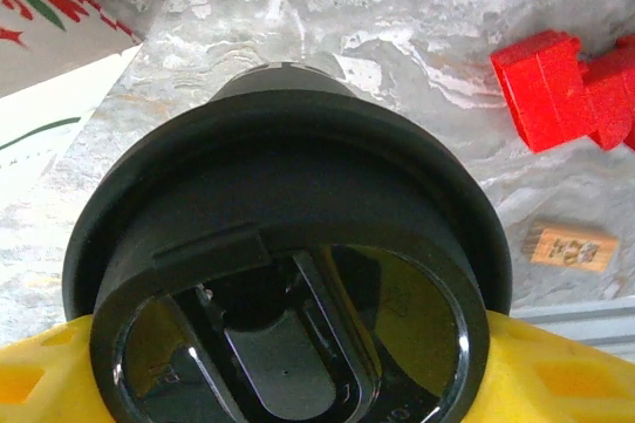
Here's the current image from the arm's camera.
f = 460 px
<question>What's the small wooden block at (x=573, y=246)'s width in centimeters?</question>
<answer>My estimate is 3.3 cm.</answer>
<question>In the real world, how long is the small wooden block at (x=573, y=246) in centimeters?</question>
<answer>close to 6.6 cm</answer>
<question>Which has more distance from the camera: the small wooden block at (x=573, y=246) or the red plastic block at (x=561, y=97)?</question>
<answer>The small wooden block is further away.</answer>
